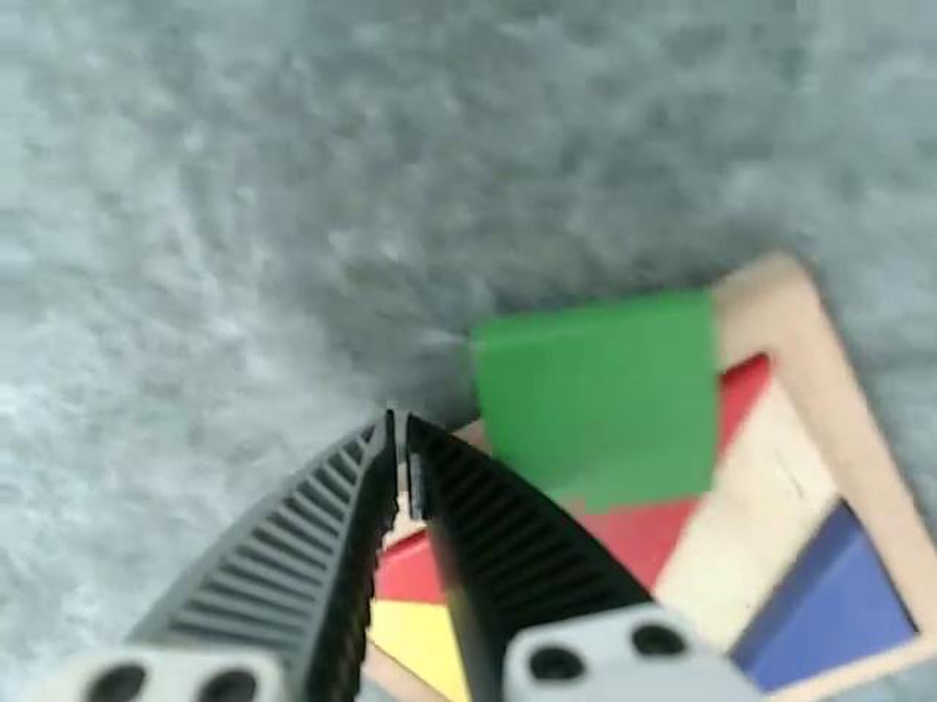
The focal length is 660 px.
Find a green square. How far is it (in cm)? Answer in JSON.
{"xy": [600, 394], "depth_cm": 11.0}
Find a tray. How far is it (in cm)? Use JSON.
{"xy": [823, 326], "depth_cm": 11.1}
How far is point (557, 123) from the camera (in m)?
0.09
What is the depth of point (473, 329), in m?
0.11
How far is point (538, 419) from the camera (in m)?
0.11
